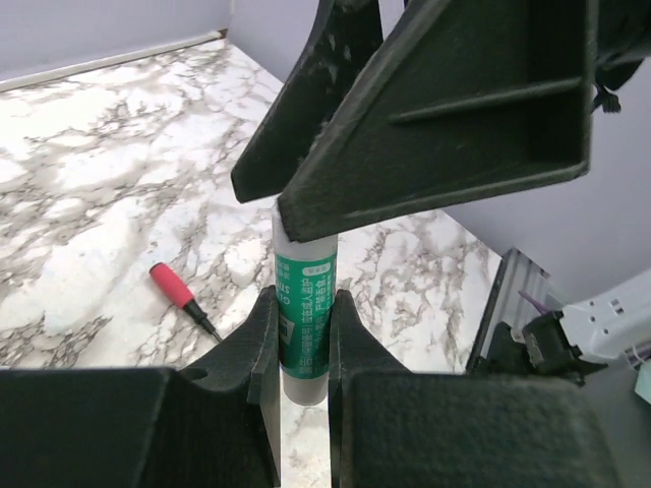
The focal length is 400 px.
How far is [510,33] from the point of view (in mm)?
102

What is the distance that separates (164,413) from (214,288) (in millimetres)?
451

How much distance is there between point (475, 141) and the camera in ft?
0.348

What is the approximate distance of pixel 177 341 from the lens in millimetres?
419

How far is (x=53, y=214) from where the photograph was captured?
0.440 meters

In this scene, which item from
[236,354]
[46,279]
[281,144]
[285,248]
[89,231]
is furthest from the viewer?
[89,231]

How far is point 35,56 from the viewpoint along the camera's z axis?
0.543 meters

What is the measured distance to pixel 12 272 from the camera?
38.8 cm

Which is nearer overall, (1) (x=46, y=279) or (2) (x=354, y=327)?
(2) (x=354, y=327)

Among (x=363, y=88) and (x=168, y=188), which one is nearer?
(x=363, y=88)

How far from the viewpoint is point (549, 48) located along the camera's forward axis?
0.100m

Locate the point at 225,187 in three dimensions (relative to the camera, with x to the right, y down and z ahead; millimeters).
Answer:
(-149, -88, 572)

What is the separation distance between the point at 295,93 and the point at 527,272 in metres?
0.748

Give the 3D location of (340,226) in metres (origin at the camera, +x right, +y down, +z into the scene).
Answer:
(0.003, -0.006, 0.098)

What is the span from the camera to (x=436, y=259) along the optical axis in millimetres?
682

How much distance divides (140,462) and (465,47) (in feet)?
0.348

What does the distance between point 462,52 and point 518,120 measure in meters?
0.026

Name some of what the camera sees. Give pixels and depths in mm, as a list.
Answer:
- green glue stick (306, 316): 122 mm
